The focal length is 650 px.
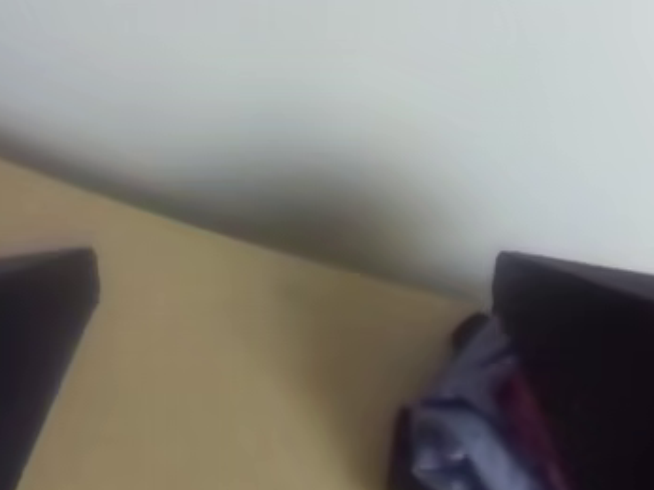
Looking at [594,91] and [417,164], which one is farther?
[417,164]

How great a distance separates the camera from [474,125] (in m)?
0.581

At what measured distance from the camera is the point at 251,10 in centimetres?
52.0

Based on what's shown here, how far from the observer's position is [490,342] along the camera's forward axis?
1.397 ft

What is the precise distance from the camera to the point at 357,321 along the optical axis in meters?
0.498

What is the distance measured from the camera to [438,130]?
0.586 meters

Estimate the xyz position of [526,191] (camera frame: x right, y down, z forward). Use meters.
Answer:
(0.199, -0.048, 0.625)

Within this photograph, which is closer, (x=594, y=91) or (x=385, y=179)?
(x=594, y=91)

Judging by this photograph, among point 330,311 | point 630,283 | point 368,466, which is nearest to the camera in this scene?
point 630,283

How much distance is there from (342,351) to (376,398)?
45 mm

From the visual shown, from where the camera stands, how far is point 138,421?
37.2cm

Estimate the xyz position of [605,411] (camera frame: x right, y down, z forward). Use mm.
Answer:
(36, 23, 78)

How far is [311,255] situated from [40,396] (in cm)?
60.3

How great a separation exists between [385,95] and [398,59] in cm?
3.7

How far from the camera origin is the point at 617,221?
64.4cm

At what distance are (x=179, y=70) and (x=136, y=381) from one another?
29.8cm

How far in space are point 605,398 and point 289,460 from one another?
33.6 cm

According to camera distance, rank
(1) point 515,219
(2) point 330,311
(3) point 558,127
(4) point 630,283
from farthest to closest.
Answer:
(1) point 515,219
(3) point 558,127
(2) point 330,311
(4) point 630,283

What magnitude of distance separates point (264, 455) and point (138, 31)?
376mm

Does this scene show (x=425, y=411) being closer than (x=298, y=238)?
Yes

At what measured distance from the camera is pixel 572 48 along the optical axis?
1.722 ft

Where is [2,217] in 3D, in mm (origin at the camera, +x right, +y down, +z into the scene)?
(-243, -12, 446)

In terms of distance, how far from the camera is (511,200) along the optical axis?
0.634 m
